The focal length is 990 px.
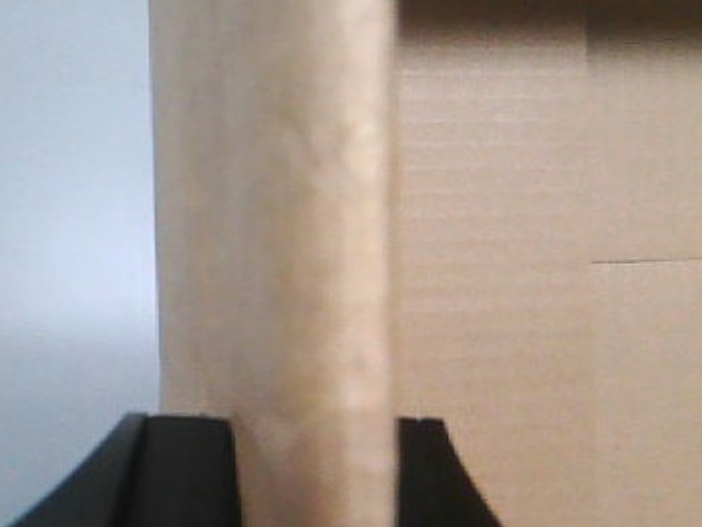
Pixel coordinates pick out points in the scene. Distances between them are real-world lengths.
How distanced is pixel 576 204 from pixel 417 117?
0.061 metres

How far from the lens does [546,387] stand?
32.7 cm

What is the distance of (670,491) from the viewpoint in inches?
13.40

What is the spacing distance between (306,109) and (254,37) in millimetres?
18

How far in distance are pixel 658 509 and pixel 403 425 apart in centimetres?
25.9

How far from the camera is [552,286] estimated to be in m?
0.329

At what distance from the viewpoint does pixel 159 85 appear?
19.2cm

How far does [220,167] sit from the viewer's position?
0.114 metres

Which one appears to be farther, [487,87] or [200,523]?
[487,87]

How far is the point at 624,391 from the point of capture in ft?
1.102

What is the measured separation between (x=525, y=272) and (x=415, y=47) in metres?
0.080

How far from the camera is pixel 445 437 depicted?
108 millimetres

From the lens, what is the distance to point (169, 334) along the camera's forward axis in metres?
0.195

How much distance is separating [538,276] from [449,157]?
0.159ft

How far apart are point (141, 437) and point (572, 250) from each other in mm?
246

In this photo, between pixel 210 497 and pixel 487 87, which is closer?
pixel 210 497

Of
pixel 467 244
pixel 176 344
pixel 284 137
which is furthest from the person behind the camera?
pixel 467 244

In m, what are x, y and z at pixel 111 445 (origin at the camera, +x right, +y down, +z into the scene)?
(-0.026, 0.019, 0.104)

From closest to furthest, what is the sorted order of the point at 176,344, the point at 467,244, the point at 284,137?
1. the point at 284,137
2. the point at 176,344
3. the point at 467,244

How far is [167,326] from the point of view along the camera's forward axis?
0.682 feet

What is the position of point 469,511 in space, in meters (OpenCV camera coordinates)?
(0.011, 0.024, 0.095)

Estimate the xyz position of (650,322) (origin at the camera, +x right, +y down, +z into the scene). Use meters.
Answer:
(0.099, 0.020, 0.341)

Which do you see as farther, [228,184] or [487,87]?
[487,87]
